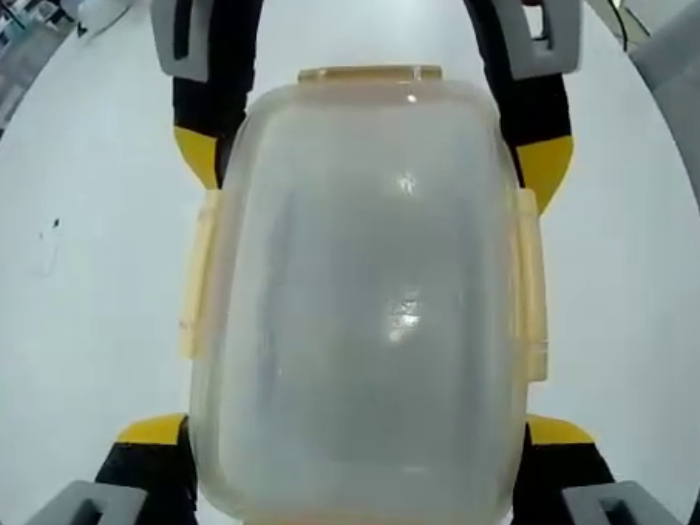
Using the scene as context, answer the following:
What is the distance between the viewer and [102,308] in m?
0.194

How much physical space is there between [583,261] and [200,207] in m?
0.239

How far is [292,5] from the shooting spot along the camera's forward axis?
0.868ft

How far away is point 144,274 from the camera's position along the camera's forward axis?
194 millimetres

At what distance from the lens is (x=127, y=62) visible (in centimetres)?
30.3

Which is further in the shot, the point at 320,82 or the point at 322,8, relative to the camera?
the point at 322,8

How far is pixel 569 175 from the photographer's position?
167mm

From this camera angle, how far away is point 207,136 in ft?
0.372

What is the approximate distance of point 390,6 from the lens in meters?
0.240

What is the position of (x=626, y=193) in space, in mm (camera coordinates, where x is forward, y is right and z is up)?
(158, 184, 47)

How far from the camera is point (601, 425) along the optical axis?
12.4 cm

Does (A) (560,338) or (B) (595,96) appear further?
(B) (595,96)

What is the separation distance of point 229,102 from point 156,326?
0.148 meters

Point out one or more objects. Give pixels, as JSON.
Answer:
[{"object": "white table", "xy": [70, 280]}, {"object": "lid", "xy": [377, 201]}, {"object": "box", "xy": [362, 303]}]

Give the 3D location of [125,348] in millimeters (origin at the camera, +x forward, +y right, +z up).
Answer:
(182, -155, -58)

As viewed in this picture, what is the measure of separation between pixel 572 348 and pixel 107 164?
38.9 cm

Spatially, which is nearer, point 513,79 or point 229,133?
point 513,79
